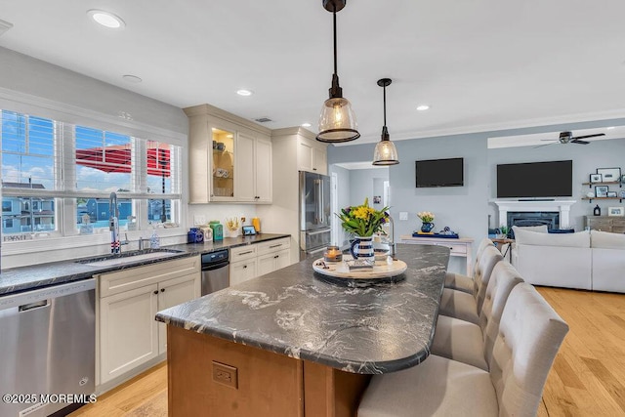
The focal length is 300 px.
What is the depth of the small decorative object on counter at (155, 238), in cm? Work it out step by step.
Endpoints: (154, 229), (154, 249)
True size: about 19.8 cm
Size in the image = 249 - 229 = 20 px
Distance from the camera = focal length * true size / size in the image = 300 * 19.8 / 20 = 297.0 cm
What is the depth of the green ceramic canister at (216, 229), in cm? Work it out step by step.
Endpoints: (215, 220), (219, 241)
True size: about 26.2 cm
Size in the image = sqrt((219 - 215)^2 + (241 - 220)^2) = 21 px
Distance from the camera = focal length * true size / size in the image = 300 * 26.2 / 21 = 374.3 cm
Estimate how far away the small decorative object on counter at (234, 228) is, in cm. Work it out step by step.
Endpoints: (233, 217), (233, 237)
True size: about 26.9 cm
Size in the image = 237 - 217 = 20 px
Distance from the camera = focal length * true size / size in the image = 300 * 26.9 / 20 = 403.5 cm
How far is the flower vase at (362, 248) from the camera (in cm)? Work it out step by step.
Endpoints: (349, 248), (374, 248)
True size: about 15.8 cm
Size in the image = 374 - 349 = 25 px
Distance from the camera = focal length * true size / size in the image = 300 * 15.8 / 25 = 189.6 cm
